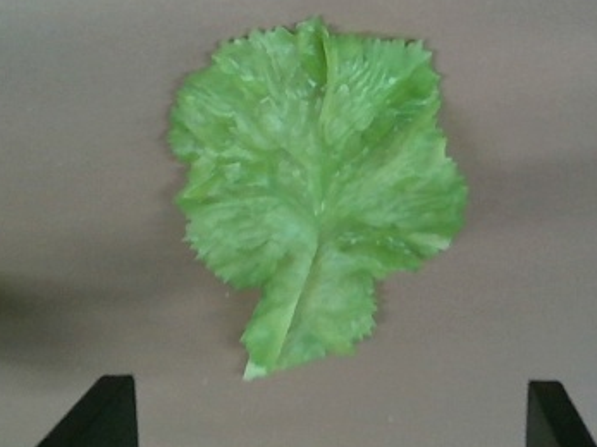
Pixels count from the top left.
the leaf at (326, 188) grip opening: 105 mm
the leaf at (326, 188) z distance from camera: 274 mm
